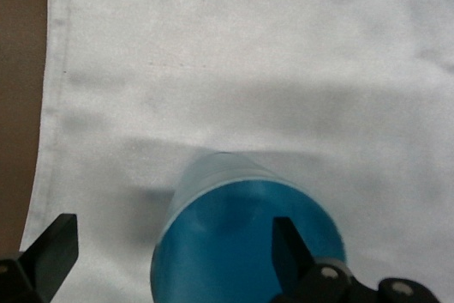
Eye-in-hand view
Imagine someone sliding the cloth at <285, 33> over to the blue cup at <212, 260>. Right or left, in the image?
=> left
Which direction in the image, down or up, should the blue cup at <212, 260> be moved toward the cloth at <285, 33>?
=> up
